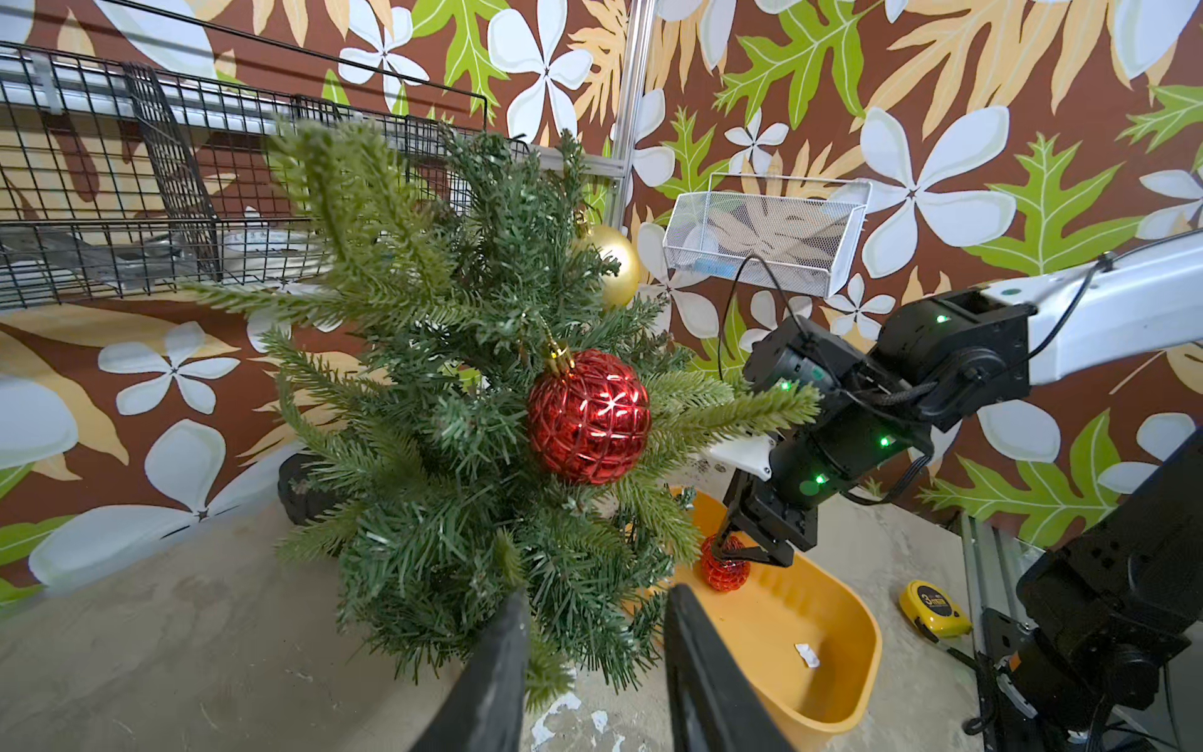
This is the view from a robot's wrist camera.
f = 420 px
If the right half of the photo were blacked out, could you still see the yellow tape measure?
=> no
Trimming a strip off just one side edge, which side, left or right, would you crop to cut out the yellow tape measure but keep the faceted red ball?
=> right
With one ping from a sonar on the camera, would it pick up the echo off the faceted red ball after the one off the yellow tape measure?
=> no
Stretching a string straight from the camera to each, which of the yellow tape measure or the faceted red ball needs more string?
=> the yellow tape measure
